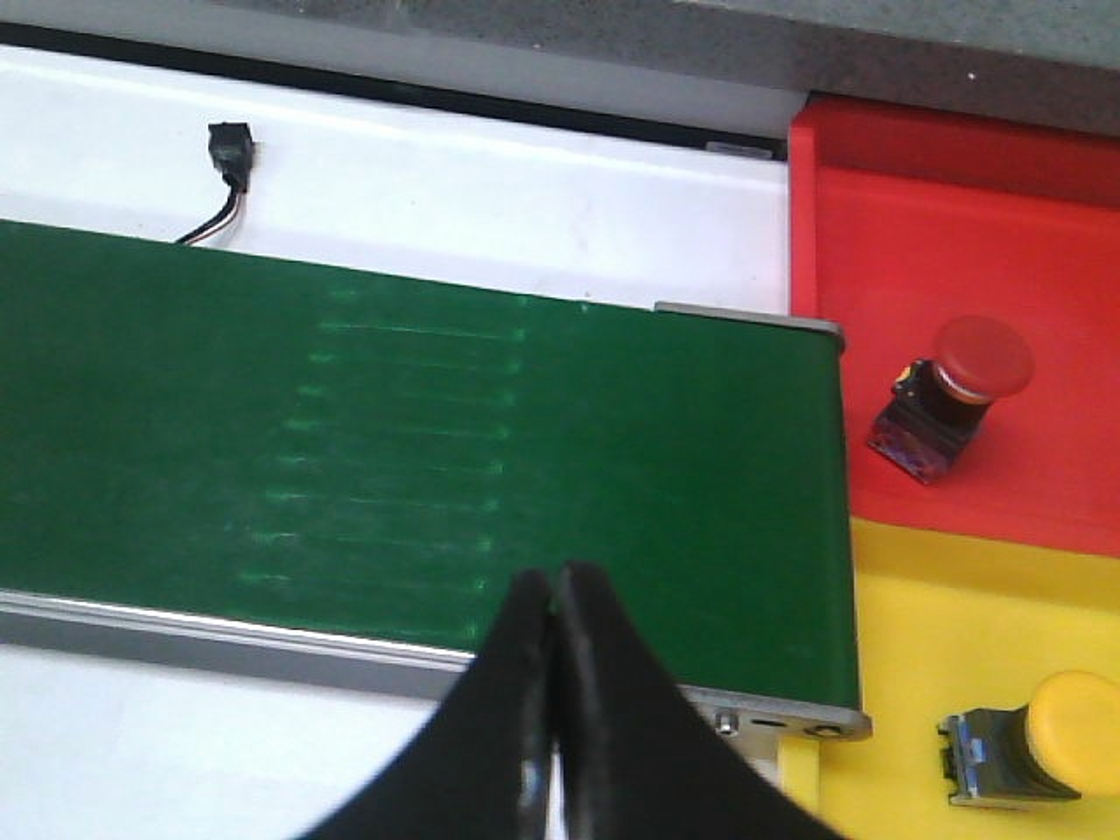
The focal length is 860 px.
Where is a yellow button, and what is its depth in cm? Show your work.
Location: (1075, 704)
Endpoints: (1072, 672), (1072, 786)
Apparent span = 786 - 672 = 114 px
True span ≈ 3.4 cm
Distance = focal length * true span / apparent span = 860 * 3.4 / 114 = 25.6 cm
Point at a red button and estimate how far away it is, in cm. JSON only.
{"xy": [986, 357], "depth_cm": 33.9}
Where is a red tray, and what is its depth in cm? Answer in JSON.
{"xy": [935, 217], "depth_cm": 48.3}
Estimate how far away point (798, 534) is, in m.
0.30
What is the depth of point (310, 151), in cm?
47.5
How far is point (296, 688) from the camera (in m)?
0.33
